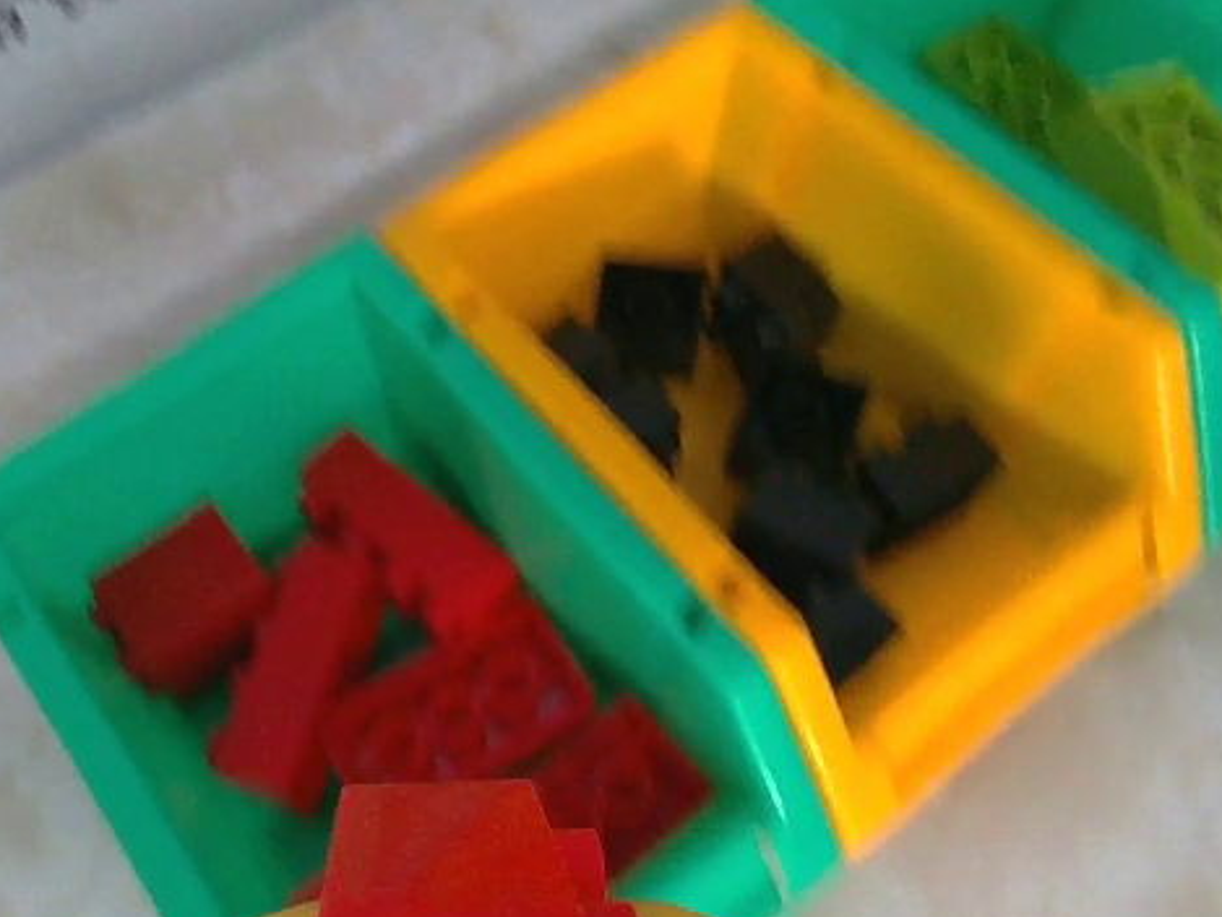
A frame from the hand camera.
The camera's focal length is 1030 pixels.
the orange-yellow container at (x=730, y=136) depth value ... 11.3 in.
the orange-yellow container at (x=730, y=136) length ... 7.2 in.
